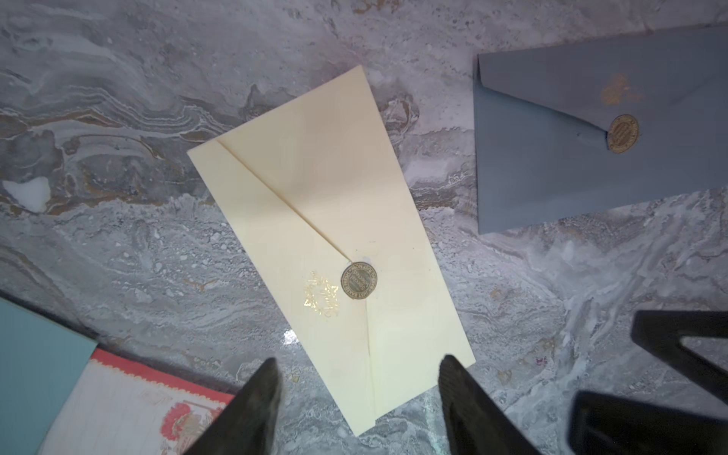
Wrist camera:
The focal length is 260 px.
How far are the fingers' ends from the envelope at pixel column 302, row 174? -> 10.8 cm
How far are the fingers' ends from the round gold seal at pixel column 360, row 273? -> 8.4 cm
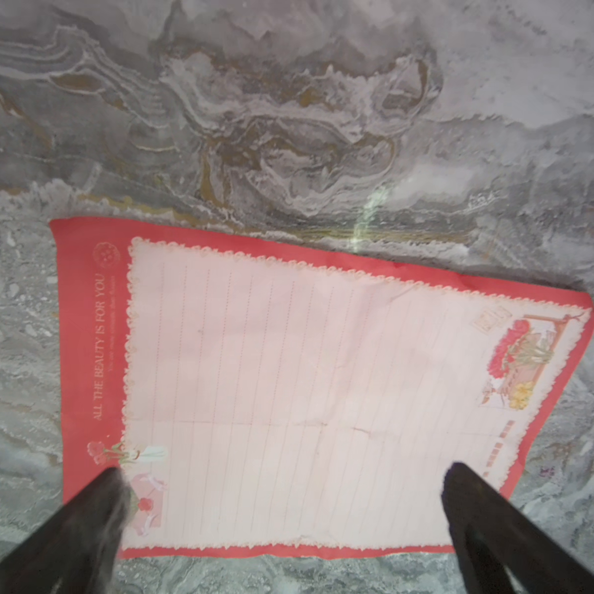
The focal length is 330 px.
How far are the fingers' ends from the paper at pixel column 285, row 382? -> 6.7 cm
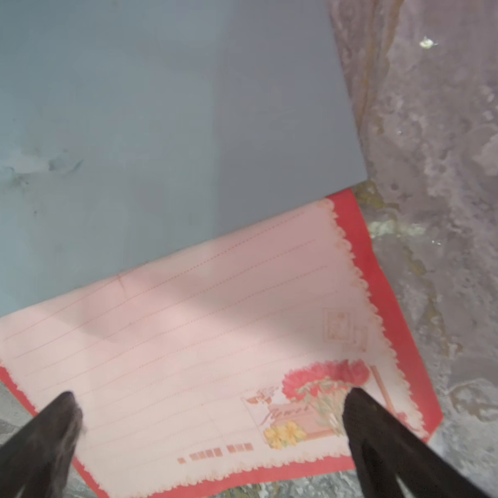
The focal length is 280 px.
How far are the fingers' ends from the paper at pixel column 211, row 353? -> 2.0 cm
